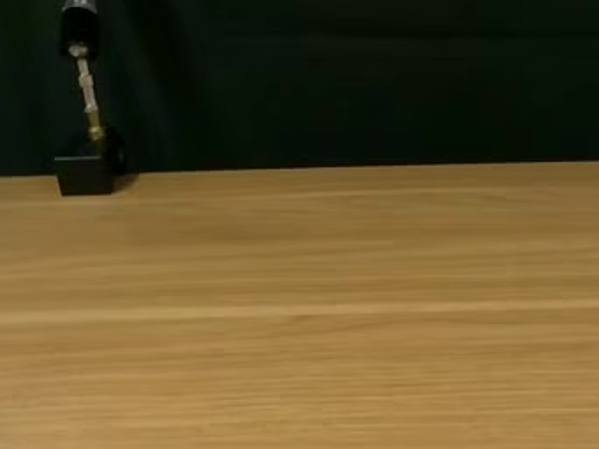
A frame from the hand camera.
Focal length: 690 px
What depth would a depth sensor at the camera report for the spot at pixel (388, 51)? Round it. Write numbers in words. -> sixty-eight centimetres
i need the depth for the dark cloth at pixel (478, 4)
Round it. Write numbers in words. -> sixty-six centimetres
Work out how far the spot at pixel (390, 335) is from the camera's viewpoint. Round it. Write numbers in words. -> thirty-nine centimetres
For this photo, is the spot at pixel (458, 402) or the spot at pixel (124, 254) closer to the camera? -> the spot at pixel (458, 402)
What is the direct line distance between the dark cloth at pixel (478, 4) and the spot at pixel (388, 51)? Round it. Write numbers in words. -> nine centimetres
